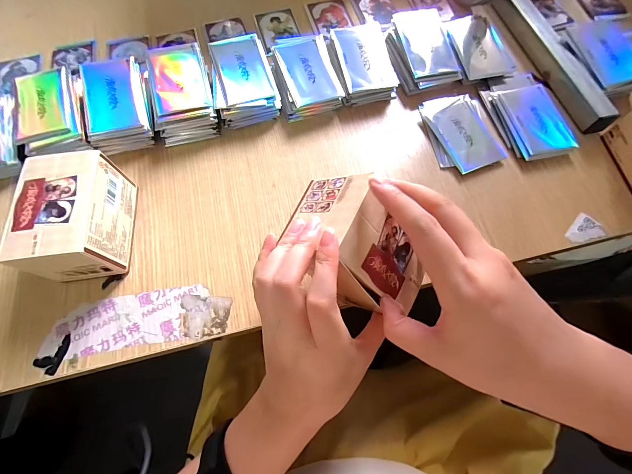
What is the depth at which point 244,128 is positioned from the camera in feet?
1.205

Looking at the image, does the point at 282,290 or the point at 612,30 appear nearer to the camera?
the point at 282,290

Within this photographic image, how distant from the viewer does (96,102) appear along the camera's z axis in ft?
1.140

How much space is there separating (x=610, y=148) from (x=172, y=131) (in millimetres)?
501

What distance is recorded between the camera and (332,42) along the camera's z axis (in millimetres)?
383

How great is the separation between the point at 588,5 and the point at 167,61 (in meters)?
0.597

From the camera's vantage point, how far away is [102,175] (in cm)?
27.6

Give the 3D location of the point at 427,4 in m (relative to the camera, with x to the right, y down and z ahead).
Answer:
(0.168, -0.349, 0.453)

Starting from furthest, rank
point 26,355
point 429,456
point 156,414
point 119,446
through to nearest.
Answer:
1. point 156,414
2. point 119,446
3. point 429,456
4. point 26,355

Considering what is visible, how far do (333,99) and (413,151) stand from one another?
114mm

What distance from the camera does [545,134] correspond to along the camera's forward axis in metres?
0.346

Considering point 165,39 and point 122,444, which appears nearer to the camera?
point 165,39

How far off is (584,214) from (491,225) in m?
0.101

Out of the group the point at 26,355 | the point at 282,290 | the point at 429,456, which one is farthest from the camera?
the point at 429,456

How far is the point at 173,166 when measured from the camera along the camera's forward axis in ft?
1.147

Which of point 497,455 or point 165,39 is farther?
point 165,39

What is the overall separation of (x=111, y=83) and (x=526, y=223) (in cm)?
48.6

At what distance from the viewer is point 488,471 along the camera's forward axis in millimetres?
354

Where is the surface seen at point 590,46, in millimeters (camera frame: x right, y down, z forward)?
(337, -233, 370)

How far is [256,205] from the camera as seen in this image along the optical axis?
1.074ft

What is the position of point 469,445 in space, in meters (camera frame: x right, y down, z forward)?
(0.183, 0.249, 0.361)

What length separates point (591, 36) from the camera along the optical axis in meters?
0.374

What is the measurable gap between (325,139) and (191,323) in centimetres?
24.9
